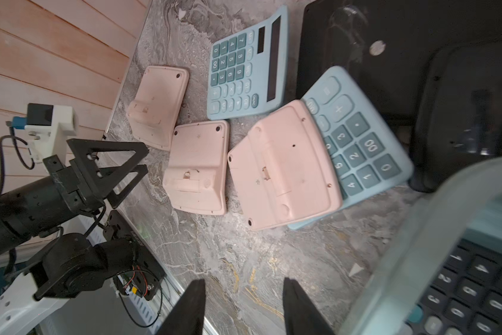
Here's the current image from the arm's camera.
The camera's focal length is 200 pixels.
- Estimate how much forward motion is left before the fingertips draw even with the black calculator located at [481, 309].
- That'd be 0.042m.
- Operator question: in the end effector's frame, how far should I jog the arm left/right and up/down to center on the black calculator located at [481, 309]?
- Go 0.196m to the right and 0.080m down.
